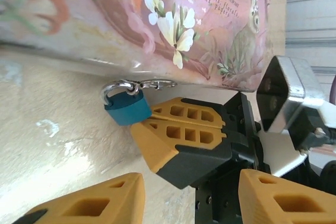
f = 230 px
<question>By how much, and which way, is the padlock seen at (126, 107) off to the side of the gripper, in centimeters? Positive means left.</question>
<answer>3.8</answer>
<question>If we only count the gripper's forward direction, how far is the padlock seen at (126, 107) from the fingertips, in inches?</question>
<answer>2.0</answer>
